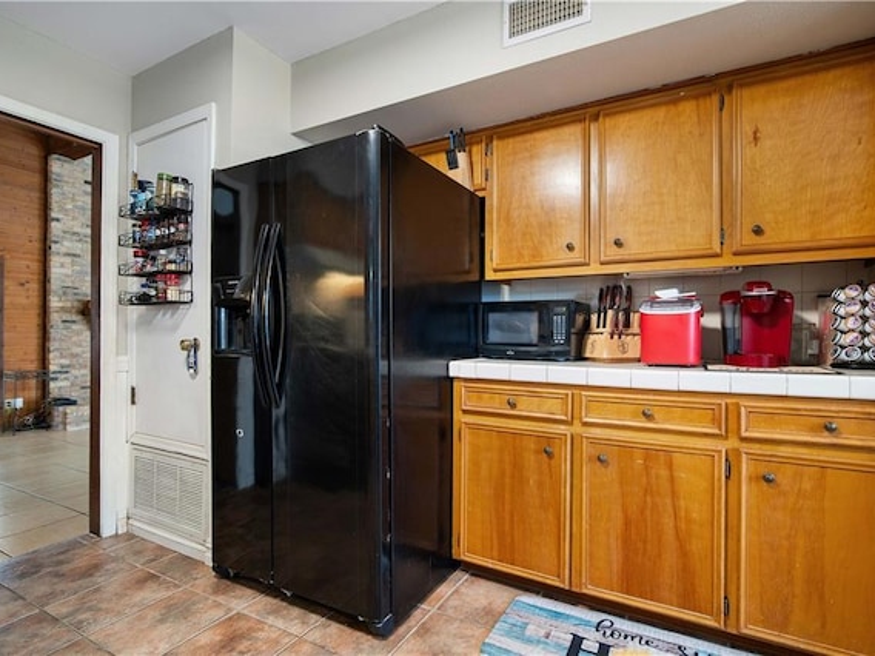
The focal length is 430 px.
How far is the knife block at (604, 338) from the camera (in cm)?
214.1
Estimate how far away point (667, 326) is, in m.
1.762
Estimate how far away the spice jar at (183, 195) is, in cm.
215.0
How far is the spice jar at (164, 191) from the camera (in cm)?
213.5
